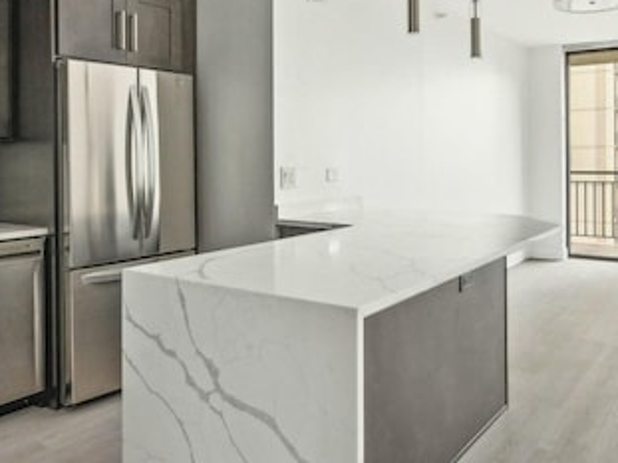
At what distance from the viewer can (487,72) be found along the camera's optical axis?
5671mm

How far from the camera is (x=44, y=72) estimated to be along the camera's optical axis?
2999mm

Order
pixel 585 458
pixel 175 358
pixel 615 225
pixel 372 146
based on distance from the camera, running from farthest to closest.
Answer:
pixel 615 225 → pixel 372 146 → pixel 585 458 → pixel 175 358

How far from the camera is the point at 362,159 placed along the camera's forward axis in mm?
3981

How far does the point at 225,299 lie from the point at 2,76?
224 centimetres

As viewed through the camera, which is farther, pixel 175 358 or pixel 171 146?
pixel 171 146

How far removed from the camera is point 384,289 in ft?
4.89

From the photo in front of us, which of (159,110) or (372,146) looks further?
(372,146)

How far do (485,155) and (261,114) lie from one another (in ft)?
10.2

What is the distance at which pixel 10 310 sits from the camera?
301 cm

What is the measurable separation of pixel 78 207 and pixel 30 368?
80cm

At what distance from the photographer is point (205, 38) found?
3564 mm

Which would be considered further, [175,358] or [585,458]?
[585,458]

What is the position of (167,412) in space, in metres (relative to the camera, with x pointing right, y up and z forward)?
(-0.38, -0.50, 1.79)

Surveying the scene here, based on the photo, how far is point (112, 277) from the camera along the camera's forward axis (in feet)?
10.5

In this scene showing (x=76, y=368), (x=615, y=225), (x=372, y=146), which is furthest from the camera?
(x=615, y=225)

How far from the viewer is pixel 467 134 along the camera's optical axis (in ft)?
17.6

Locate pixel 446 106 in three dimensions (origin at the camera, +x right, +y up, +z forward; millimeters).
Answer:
(1208, 1100, 4987)

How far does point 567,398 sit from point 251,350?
203 cm

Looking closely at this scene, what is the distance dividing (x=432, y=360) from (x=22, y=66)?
250 cm

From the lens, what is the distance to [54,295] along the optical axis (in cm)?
312

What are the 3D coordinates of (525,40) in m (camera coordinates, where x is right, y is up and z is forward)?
(2.43, 2.14, 6.22)

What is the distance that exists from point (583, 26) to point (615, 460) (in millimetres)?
4603
